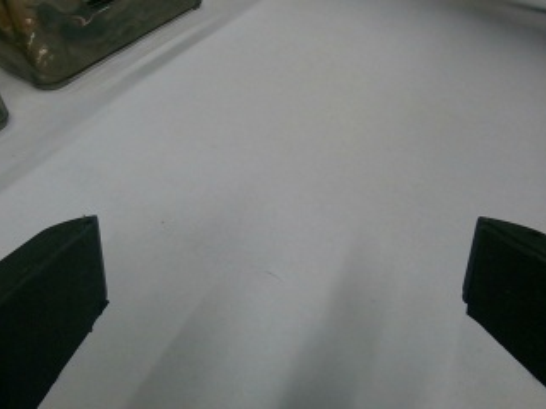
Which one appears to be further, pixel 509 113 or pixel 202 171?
pixel 509 113

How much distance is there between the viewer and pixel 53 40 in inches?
7.00

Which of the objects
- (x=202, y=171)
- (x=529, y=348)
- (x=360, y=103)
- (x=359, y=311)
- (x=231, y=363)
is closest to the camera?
(x=529, y=348)

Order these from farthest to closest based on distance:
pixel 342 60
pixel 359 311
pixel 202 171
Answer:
pixel 342 60, pixel 202 171, pixel 359 311

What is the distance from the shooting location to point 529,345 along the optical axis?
0.074 metres

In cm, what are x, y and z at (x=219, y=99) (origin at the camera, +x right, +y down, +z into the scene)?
(-3.1, -6.0, 20.9)

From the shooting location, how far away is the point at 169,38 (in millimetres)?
242

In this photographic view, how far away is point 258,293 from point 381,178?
0.299 feet

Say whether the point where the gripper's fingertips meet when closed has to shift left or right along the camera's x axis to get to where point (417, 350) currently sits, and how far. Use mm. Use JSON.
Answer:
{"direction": "right", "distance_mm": 49}

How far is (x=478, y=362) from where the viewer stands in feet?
0.449

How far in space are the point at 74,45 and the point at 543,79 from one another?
0.317m

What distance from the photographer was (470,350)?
0.139 meters

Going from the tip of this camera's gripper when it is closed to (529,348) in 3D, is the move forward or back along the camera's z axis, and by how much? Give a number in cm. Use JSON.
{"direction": "back", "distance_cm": 4.0}

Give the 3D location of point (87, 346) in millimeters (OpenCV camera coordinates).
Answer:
(-60, 46, 116)

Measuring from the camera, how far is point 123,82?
205 millimetres

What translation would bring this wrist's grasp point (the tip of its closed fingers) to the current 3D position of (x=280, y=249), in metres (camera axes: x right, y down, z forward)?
(0.000, 0.011, 0.039)

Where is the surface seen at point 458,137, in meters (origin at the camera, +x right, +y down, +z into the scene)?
(0.107, -0.039, 0.222)

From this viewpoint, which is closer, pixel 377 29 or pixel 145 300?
pixel 145 300

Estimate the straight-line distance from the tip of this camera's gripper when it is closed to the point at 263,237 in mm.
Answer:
42

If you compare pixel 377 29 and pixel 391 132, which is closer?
pixel 391 132

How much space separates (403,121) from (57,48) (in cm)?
19.4

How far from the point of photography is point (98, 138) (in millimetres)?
175

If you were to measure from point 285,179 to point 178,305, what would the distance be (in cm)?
7.9

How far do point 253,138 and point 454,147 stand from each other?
115 mm

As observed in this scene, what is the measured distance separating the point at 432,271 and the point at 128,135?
0.153 m

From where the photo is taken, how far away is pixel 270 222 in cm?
16.1

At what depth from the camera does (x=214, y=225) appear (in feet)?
0.507
